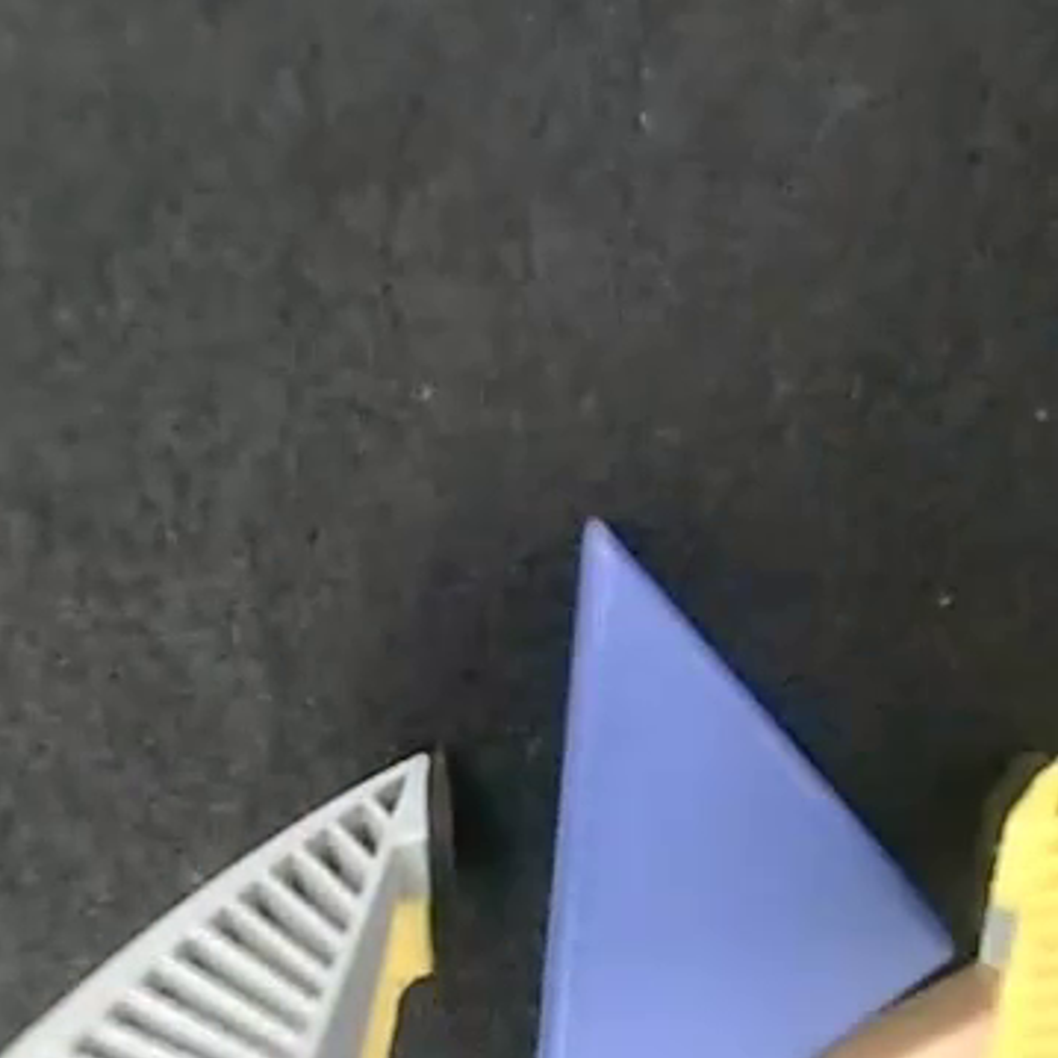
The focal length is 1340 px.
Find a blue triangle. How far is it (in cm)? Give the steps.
Pixel: (738, 920)
Edges: (555, 883), (931, 917)
Size in the image = sqrt((931 - 555)^2 + (917 - 883)^2) = 378 px
Real size: about 3.2 cm
Depth = focal length * real size / size in the image = 1340 * 3.2 / 378 = 11.3 cm
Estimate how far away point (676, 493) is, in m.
0.105
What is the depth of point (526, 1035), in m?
0.121
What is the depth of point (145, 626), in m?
0.107
